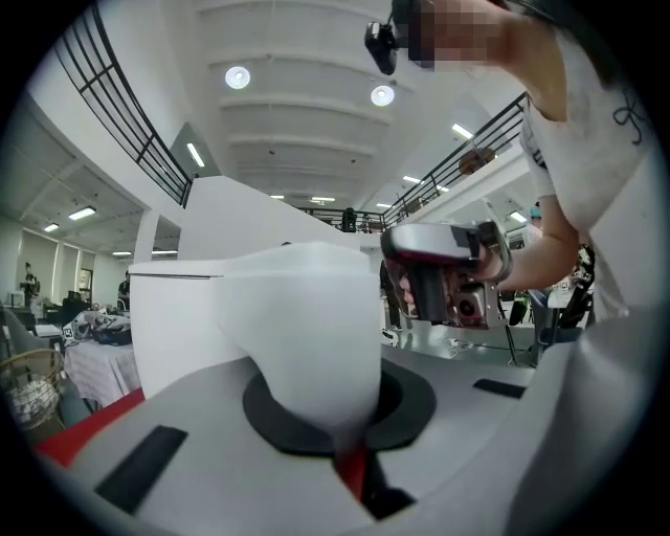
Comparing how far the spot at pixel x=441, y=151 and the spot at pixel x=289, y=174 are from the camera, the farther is the spot at pixel x=289, y=174.
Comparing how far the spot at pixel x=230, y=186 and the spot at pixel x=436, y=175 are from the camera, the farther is the spot at pixel x=436, y=175.
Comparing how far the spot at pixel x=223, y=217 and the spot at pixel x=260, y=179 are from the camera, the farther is the spot at pixel x=260, y=179.
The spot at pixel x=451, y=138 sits 3.2 meters from the camera.
